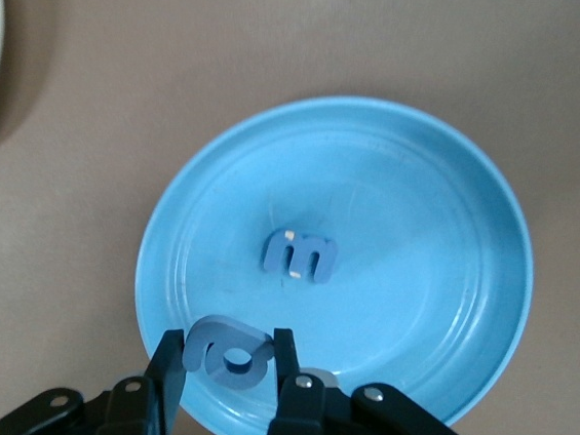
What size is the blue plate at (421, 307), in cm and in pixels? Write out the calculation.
Real size ≈ 18.9 cm
Edges: (160, 200), (530, 289)
Apparent size = √((530 − 160)² + (289 − 200)²) = 381 px
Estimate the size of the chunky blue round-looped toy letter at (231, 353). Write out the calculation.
Real size ≈ 3.2 cm
Edges: (188, 335), (267, 368)
Apparent size = √((267 − 188)² + (368 − 335)²) = 86 px
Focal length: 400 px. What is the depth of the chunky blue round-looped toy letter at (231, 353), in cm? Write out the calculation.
Depth = focal length × real size ÷ apparent size = 400 × 3.2 ÷ 86 = 14.9 cm
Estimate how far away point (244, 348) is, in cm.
14.8
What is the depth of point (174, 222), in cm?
20.3
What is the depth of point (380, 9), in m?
0.20
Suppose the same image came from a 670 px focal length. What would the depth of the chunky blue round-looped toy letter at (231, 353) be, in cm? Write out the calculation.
Depth = focal length × real size ÷ apparent size = 670 × 3.2 ÷ 86 = 24.9 cm
